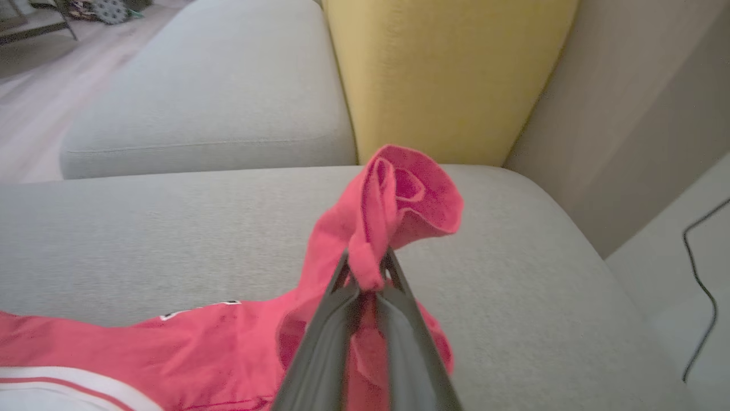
Which is closer: point (524, 159), point (130, 286)?

point (130, 286)

How much further from the lens than point (624, 62) is point (137, 132) in cm? Just the number.

14

Report the depth value at point (461, 323). I need it in cm. Just the number.

27

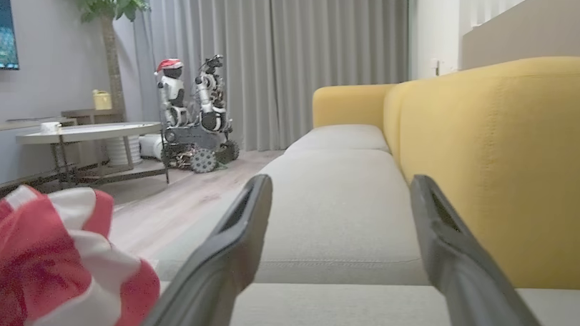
Which is closer: point (404, 297), point (246, 58)?

point (404, 297)

How much further from the lens than point (26, 171) is point (27, 51) in cm? Just the number.

38

Report the depth value at point (335, 43). I need it in cm. Just the number.

366

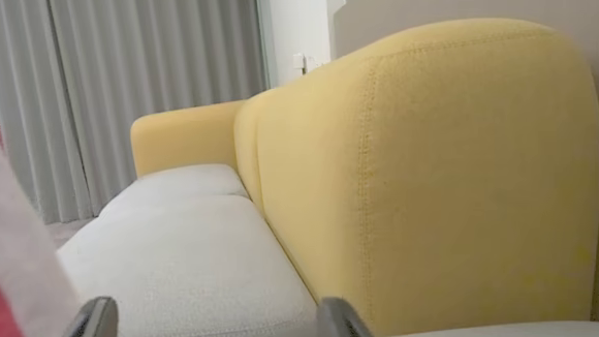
Which is closer: point (327, 136), point (134, 192)?

point (327, 136)

Report the depth value at point (43, 9). I need it in cm. Just the number.

357

